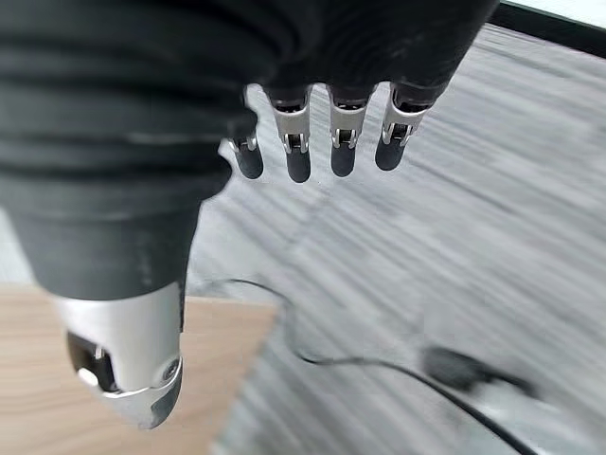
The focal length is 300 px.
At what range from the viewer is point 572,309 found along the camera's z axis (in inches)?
18.46

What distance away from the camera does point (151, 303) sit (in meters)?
0.056

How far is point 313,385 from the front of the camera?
0.640 m

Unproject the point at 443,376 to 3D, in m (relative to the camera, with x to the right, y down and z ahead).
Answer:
(0.277, 0.240, 0.534)

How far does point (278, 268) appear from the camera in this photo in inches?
29.22

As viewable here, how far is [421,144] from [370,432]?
0.595 meters

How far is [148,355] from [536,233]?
0.643m

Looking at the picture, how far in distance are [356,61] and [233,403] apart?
27.64 inches

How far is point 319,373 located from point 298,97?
0.632 metres

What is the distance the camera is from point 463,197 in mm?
580

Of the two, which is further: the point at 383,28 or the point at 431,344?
the point at 431,344

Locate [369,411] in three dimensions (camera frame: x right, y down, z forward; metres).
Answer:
(0.158, 0.330, 0.582)

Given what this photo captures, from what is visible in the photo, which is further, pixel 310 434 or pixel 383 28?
pixel 310 434

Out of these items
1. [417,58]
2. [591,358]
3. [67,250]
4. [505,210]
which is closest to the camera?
[67,250]

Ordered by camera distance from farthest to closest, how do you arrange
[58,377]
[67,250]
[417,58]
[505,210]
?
[505,210]
[58,377]
[417,58]
[67,250]

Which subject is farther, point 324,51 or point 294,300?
point 294,300

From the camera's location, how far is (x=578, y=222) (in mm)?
490

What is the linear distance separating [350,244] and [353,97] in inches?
22.35

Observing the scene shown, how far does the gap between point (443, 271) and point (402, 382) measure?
0.734 feet

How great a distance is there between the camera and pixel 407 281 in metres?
0.595

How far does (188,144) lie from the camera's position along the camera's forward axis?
0.047 m

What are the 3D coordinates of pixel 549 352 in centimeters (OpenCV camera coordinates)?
(41.8, 17.5, 47.2)

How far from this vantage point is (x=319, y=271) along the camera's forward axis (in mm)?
688
